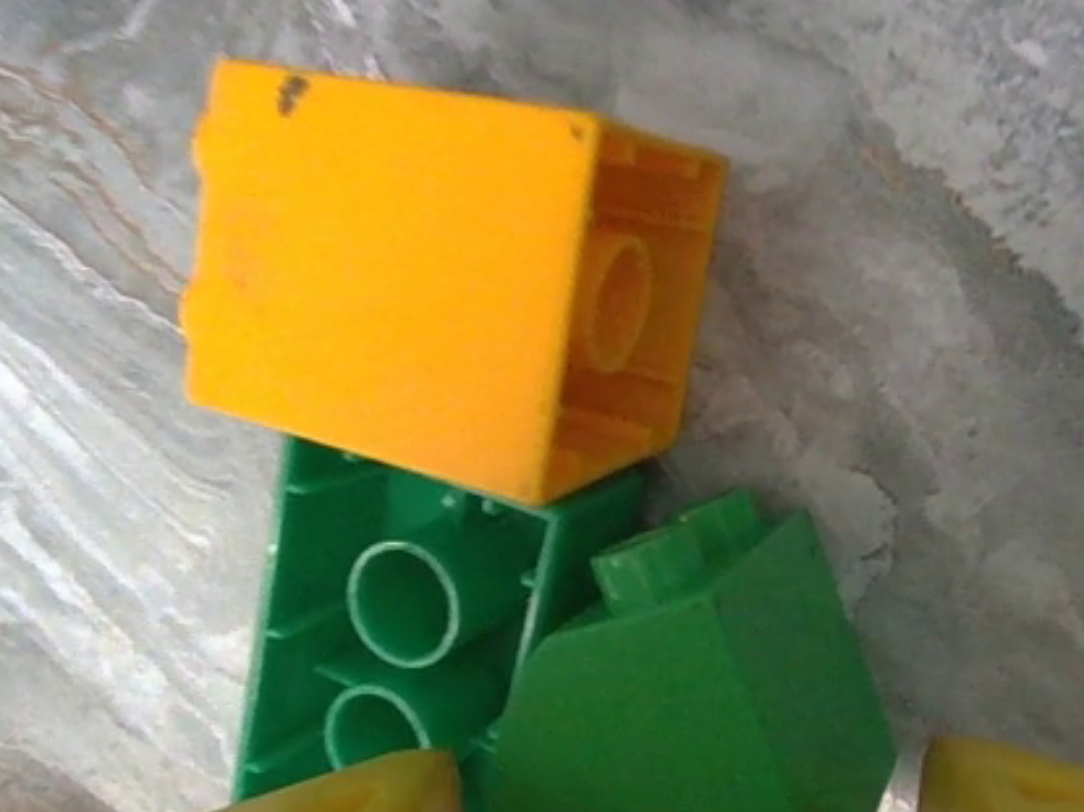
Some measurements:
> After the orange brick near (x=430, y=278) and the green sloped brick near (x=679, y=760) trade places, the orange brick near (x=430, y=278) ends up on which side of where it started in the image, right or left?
Right.
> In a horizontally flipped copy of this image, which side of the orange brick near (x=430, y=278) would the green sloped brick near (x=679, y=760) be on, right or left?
Left.
